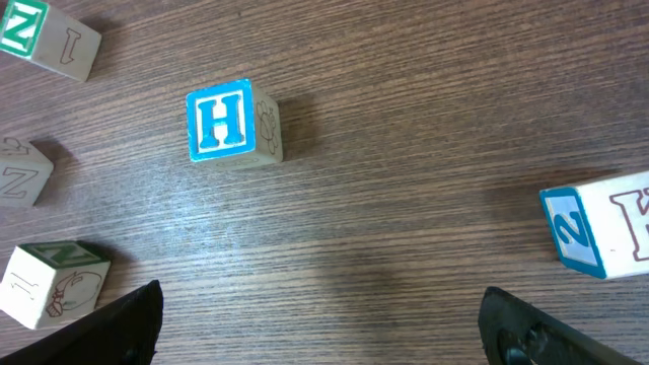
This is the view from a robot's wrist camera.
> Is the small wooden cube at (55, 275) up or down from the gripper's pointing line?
Move down.
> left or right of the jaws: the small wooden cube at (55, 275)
Going by the photo, left.
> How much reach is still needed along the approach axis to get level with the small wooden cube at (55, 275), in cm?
It's 4.5 centimeters.
